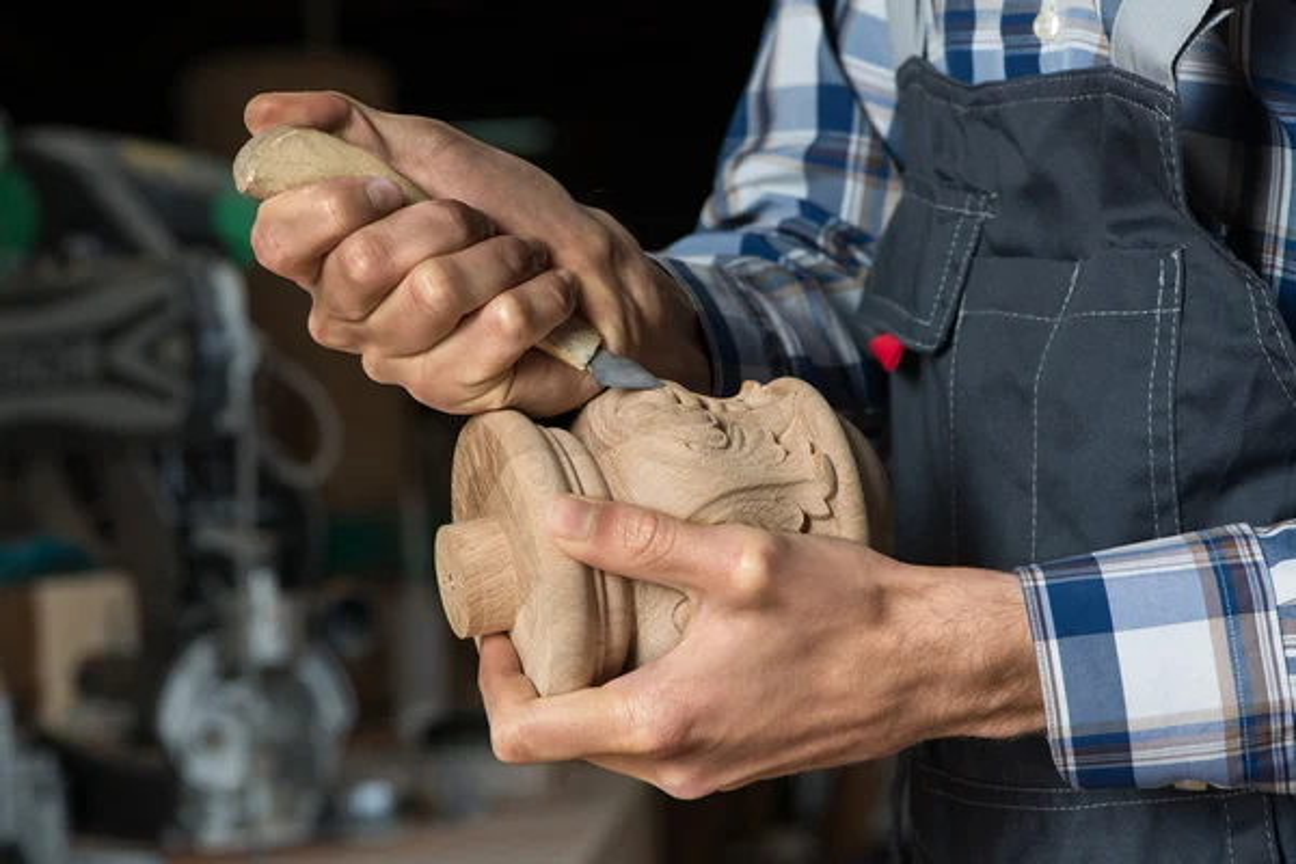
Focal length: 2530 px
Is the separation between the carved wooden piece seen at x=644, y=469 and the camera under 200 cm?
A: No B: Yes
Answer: B: Yes
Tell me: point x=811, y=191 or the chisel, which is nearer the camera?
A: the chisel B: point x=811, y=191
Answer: A: the chisel
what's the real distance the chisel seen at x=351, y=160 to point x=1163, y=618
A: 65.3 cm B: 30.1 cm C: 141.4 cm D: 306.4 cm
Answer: B: 30.1 cm
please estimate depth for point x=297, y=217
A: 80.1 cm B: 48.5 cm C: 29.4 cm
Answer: A: 80.1 cm
